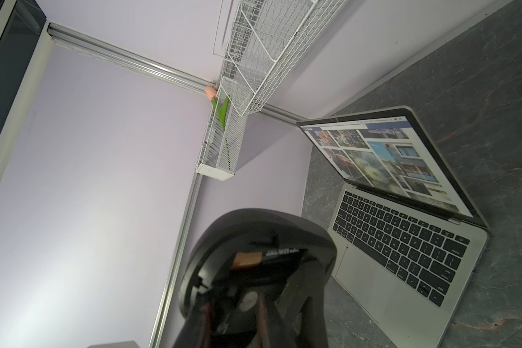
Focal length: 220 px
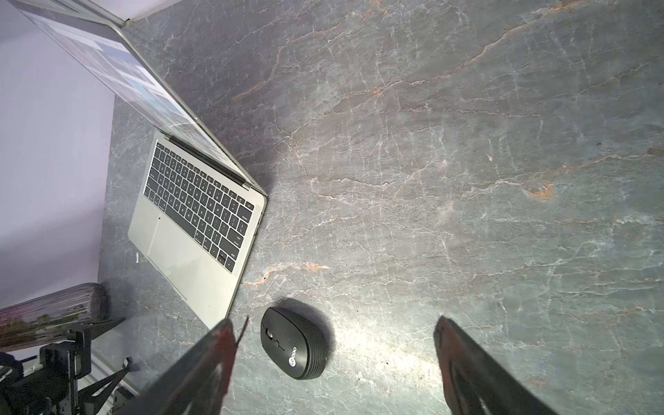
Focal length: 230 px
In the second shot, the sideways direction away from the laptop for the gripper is right.
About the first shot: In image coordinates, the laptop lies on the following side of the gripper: right.
